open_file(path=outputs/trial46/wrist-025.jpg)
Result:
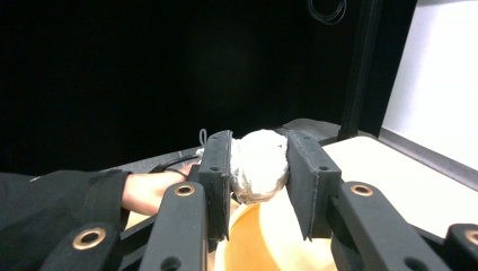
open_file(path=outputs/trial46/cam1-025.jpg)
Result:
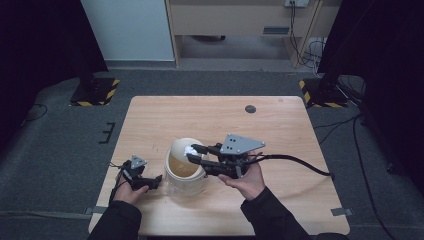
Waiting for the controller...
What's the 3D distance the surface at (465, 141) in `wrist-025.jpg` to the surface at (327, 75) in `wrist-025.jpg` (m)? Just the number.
0.80
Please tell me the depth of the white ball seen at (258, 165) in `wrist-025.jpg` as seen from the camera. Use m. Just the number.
0.10
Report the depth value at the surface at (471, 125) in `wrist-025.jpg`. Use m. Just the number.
1.23
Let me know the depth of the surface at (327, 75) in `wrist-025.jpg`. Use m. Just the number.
1.55
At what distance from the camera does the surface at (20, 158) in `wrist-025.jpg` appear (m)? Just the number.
1.14
